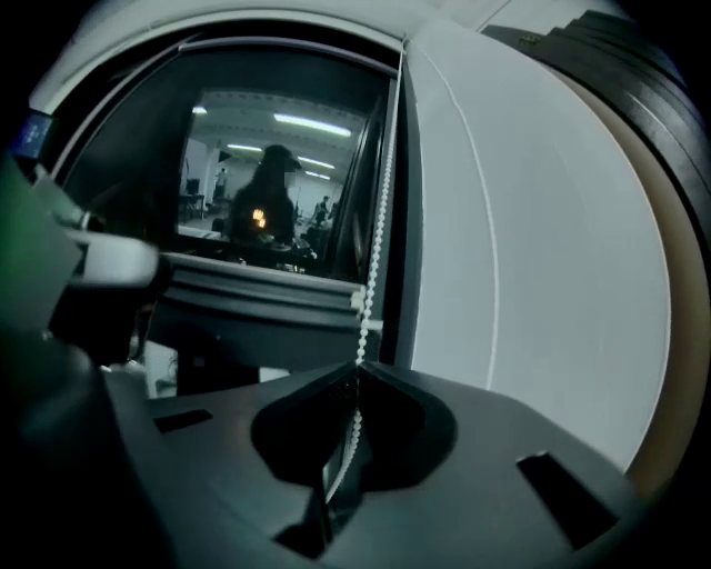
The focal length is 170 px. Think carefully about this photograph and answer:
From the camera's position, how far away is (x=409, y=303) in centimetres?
21.5

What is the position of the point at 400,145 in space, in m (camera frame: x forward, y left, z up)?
(0.271, -0.087, 0.265)

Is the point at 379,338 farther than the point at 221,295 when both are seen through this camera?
Yes

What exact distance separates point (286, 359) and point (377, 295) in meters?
0.153

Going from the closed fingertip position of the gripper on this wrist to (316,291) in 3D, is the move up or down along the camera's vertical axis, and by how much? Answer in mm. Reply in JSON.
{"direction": "up", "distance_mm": 38}

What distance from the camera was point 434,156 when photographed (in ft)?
0.754

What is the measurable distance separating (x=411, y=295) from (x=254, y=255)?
8.58 inches

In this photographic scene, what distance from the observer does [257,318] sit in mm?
191

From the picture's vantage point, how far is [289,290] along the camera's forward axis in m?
0.205

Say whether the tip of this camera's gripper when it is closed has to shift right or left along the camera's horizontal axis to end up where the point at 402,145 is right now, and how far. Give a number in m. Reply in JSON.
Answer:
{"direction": "right", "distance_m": 0.097}

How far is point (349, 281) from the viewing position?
235 millimetres

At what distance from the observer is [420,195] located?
242 millimetres

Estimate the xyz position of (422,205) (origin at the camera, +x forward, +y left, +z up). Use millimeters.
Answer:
(242, -105, 119)

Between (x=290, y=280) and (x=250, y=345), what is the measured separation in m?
0.101

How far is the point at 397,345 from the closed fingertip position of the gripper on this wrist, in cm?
12.0

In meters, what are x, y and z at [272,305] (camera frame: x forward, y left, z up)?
(0.193, 0.103, -0.030)

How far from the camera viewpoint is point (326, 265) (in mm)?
231

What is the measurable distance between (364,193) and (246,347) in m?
0.287

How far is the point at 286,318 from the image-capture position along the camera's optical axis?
194 millimetres

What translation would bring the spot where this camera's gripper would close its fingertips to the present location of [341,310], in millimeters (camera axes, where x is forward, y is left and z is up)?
(114, 12, 13)

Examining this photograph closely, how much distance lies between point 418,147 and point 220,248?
37.7cm

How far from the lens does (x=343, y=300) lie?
225mm

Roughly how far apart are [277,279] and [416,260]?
187 mm
